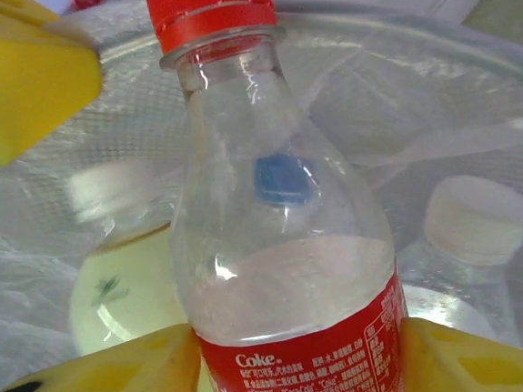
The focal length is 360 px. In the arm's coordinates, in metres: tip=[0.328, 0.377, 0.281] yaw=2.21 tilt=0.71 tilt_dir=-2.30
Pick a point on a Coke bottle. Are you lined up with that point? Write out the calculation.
Coke bottle: at (289, 253)
Going straight down, the gripper lands at: (298, 338)
Gap right in the image ≈ 0.003 m
Gap up in the image ≈ 0.020 m
Image right, in the arm's axes = (cos(yaw), sin(yaw)) = (cos(2.21), sin(2.21)) = (-0.597, 0.803)
Image up, in the arm's axes = (-sin(yaw), cos(yaw)) = (-0.803, -0.597)
Move = gap right * image right + gap up * image up = 0.003 * (-0.597, 0.803) + 0.020 * (-0.803, -0.597) = (-0.018, -0.010) m
Goal = tip + move = (0.328, 0.377) + (-0.018, -0.010) = (0.310, 0.367) m
Distance to move = sqrt((-0.018)^2 + (-0.010)^2) = 0.021 m
Lined up (within 0.02 m)? 0.021 >= 0.02, so no
